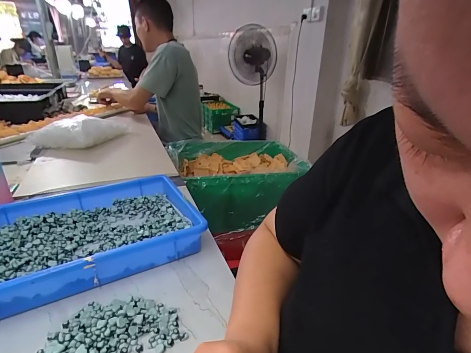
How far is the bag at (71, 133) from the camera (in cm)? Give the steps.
Endpoints: (33, 131), (126, 131)
Physical span ≈ 35.4 cm
Span in the image = 126 - 33 = 93 px
Focal length ≈ 290 px
Depth = focal length * physical span / span in the image = 290 * 35.4 / 93 = 110.4 cm
